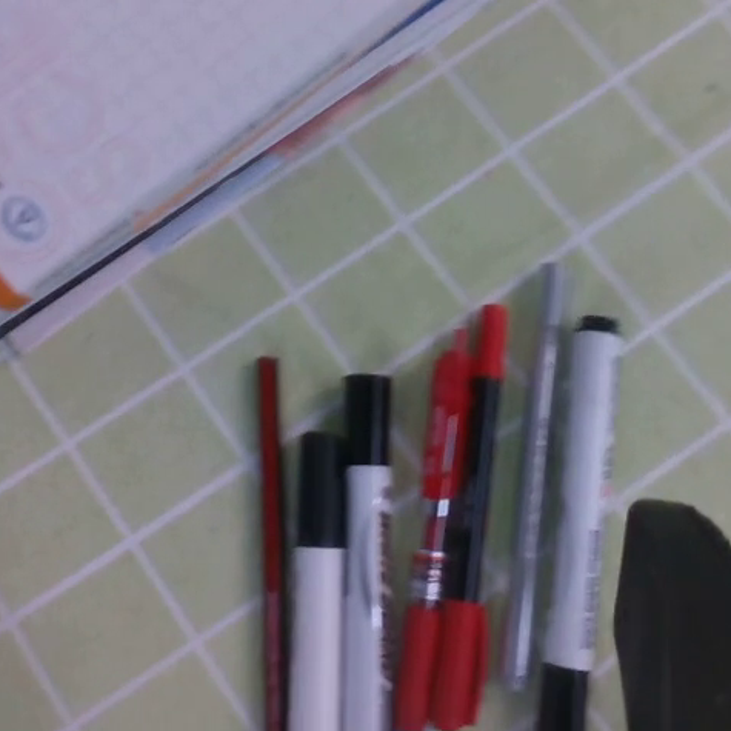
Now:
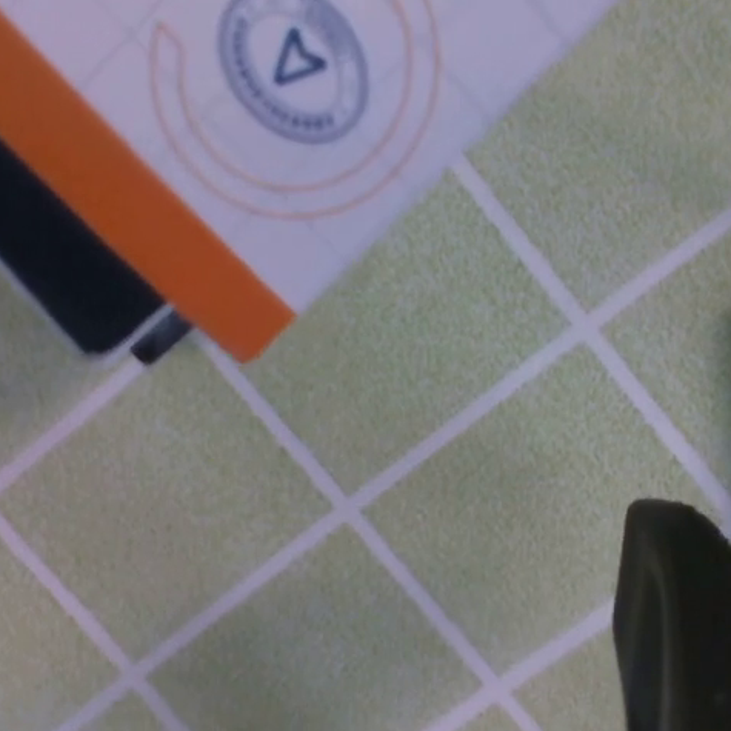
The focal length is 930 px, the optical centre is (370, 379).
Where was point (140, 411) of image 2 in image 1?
out of view
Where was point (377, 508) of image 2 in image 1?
[79, 447]
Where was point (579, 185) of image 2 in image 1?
[186, 311]
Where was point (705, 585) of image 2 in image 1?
on the gripper
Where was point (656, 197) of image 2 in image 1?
[217, 319]
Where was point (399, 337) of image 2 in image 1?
[101, 368]
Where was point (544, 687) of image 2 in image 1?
[146, 544]
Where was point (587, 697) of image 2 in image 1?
[166, 551]
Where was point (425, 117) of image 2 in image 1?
[71, 238]
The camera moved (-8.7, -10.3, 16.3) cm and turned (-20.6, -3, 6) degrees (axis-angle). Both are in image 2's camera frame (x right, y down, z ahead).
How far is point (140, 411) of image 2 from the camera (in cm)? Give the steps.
In image 1: out of view, so can't triangulate
Estimated depth ≈ 15.2 cm
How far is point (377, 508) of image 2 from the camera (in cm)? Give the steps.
In image 1: (79, 447)
Lens distortion: small
Without the rotation = (79, 447) rotated by (20.6, 3, -6) degrees = (114, 136)
Shift in y = 136 - 508 = -372 px
Pixels from centre = 136 - 379 = -243 px
Depth = (focal length · move down - pixels from centre · move ahead) / shift = (930 · (-10.3) - (-243) · 16.3) / (-372) = (-9579 - (-3960.9)) / (-372) = -5618.1 / (-372) = 15.1 cm
